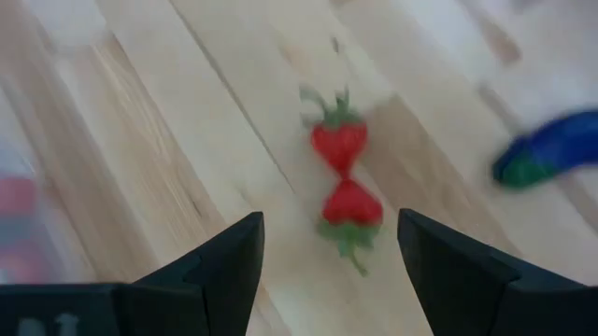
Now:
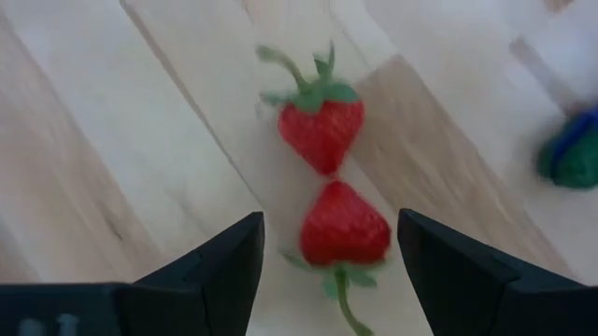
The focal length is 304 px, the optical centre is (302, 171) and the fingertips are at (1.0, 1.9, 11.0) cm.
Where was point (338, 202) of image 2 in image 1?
[349, 194]
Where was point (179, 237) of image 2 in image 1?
[238, 214]
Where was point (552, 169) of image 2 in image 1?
[500, 175]
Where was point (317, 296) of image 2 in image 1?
[330, 256]
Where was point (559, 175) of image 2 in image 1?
[504, 180]
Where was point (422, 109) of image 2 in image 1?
[410, 131]
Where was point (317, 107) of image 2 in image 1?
[336, 130]
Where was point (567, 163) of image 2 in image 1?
[509, 171]
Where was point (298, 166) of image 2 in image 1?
[321, 169]
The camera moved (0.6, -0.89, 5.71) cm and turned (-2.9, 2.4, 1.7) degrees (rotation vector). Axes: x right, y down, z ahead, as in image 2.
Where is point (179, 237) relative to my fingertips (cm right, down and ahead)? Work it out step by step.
In image 1: (238, 214)
Lens distortion: small
Without the rotation = (238, 214) rotated by (2.9, -2.4, -1.7) degrees = (226, 201)
Shift in x = 226 - 179 = 47 px
Pixels from centre = 226 - 302 = -76 px
Depth = (focal length · move right - pixels from centre · move ahead) / shift = (304 · 0.6 - (-76) · 5.71) / 47 = (182.4 - (-433.96)) / 47 = 616.36 / 47 = 13.1 cm
Right of the camera = (x - centre x) · depth / focal length = (179 - 302) · 13.1 / 304 = -5.3 cm
Down from the camera = (y - centre y) · depth / focal length = (237 - 171) · 13.1 / 304 = 2.8 cm
Offset = (right, down, depth) - fingertips = (-5.3, 2.8, 13.1) - (1.0, 1.9, 11.0) = (-6.3, 0.9, 2.1) cm
Would closing now pinch that exact spot? no
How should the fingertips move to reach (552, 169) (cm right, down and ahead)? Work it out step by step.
In image 1: (500, 175)
Lens distortion: small
Without the rotation = (500, 175) rotated by (2.9, -2.4, -1.7) degrees = (482, 154)
Shift in x = 482 - 552 = -70 px
Pixels from centre = 482 - 302 = 180 px
Depth = (focal length · move right - pixels from centre · move ahead) / shift = (304 · 0.6 - 180 · 5.71) / (-70) = (182.4 - 1027.8) / (-70) = -845.4 / (-70) = 12.1 cm
Right of the camera ≈ 10.1 cm
Down from the camera ≈ -0.1 cm
Offset = (right, down, depth) - fingertips = (10.1, -0.1, 12.1) - (1.0, 1.9, 11.0) = (9.1, -2.0, 1.1) cm
Would closing now pinch that exact spot? no
